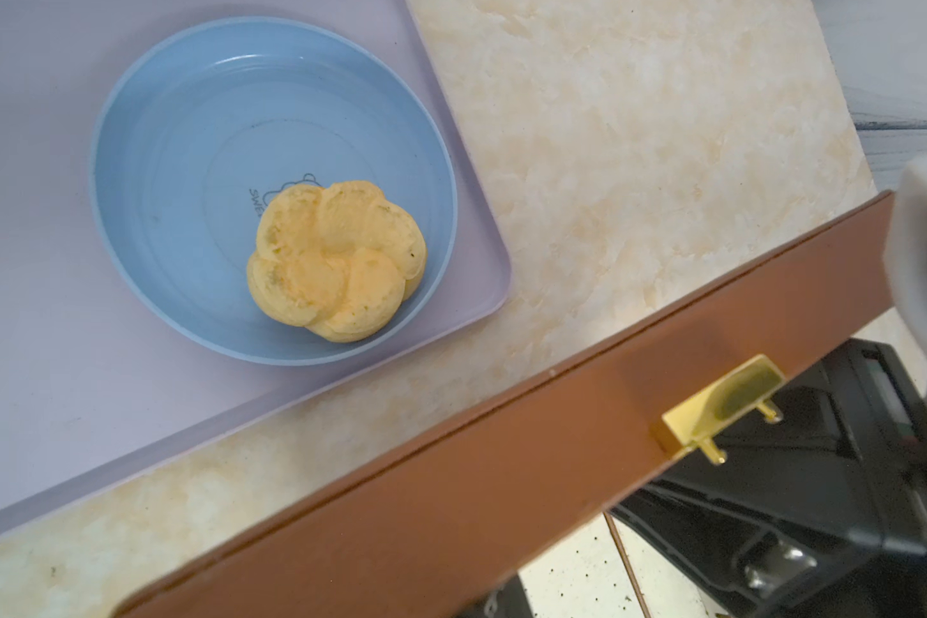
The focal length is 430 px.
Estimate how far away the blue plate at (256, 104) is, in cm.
24.1
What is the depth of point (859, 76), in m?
0.501
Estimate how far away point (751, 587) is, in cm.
13.1
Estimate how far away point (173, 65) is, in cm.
24.1
